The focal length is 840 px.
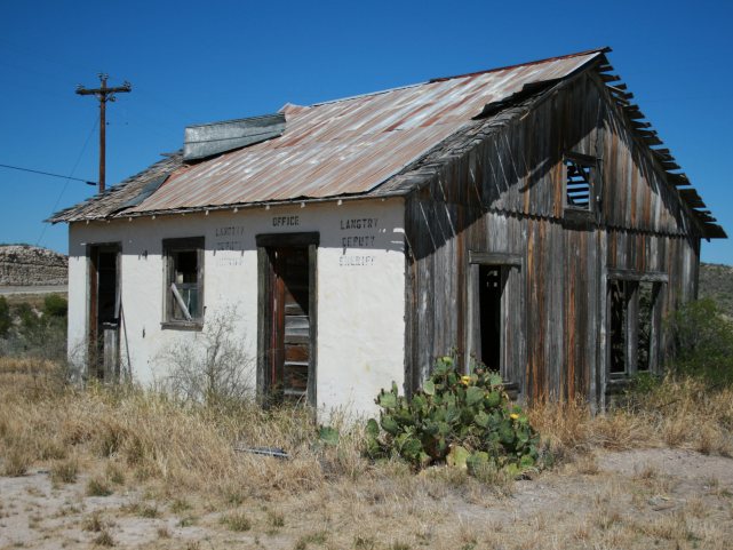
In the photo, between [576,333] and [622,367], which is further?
[622,367]

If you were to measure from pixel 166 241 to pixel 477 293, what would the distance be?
4.84 metres

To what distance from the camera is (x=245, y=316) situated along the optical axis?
10.8 meters

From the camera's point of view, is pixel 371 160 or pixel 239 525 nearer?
pixel 239 525

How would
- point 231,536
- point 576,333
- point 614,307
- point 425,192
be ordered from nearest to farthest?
point 231,536 → point 425,192 → point 576,333 → point 614,307

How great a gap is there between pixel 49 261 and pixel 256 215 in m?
37.2

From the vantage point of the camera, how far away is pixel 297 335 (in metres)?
10.7

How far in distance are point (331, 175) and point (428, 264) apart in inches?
71.6

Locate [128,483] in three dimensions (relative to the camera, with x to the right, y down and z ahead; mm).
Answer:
(-2168, 1898, 7731)

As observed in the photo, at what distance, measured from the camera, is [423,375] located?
355 inches

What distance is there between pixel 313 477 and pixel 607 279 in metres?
6.31

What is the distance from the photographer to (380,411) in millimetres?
8960

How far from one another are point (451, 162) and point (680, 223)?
6.22m

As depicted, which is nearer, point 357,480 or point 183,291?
point 357,480

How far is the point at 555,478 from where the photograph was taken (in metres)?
7.92

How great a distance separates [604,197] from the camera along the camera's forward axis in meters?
12.1

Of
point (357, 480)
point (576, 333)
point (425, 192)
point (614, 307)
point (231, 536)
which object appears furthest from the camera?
point (614, 307)

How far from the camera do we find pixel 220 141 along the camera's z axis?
1438cm

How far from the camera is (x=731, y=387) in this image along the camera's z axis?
11.7 meters

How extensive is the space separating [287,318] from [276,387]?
0.89 meters

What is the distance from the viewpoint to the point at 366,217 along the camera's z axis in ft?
30.4

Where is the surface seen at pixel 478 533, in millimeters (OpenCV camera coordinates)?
(810, 1867, 6070)

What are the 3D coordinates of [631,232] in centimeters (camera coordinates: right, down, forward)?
(400, -64, 1263)
